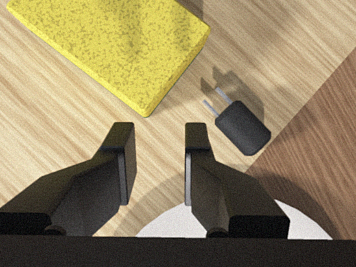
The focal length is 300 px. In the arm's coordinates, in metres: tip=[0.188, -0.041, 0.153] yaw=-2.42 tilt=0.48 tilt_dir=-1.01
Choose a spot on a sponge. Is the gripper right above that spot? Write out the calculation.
Sponge: pixel (112, 25)
Where the gripper would land: (159, 147)
Offset right in the image ~ -0.030 m
Offset up in the image ~ 0.074 m
Image right, in the arm's axes = (cos(yaw), sin(yaw)) = (cos(-2.42), sin(-2.42)) = (-0.751, -0.661)
Image up, in the arm's axes = (-sin(yaw), cos(yaw)) = (0.661, -0.751)
Move = offset right * image right + offset up * image up = -0.030 * (-0.751, -0.661) + 0.074 * (0.661, -0.751) = (0.071, -0.036) m
Target = tip + move = (0.188, -0.041) + (0.071, -0.036) = (0.259, -0.077) m
Length of the move = sqrt(0.071**2 + (-0.036)**2) = 0.080 m
Lined up (within 0.02 m)? 0.080 >= 0.02, so no
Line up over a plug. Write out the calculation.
Plug: pixel (240, 126)
Where the gripper would land: (159, 147)
Offset right in the image ~ 0.053 m
Offset up in the image ~ 0.015 m
Image right, in the arm's axes = (cos(yaw), sin(yaw)) = (cos(-2.42), sin(-2.42)) = (-0.751, -0.661)
Image up, in the arm's axes = (-sin(yaw), cos(yaw)) = (0.661, -0.751)
Move = offset right * image right + offset up * image up = 0.053 * (-0.751, -0.661) + 0.015 * (0.661, -0.751) = (-0.030, -0.046) m
Target = tip + move = (0.188, -0.041) + (-0.030, -0.046) = (0.158, -0.087) m
Length of the move = sqrt((-0.030)**2 + (-0.046)**2) = 0.055 m
Lined up already (within 0.02 m)? 0.055 >= 0.02, so no
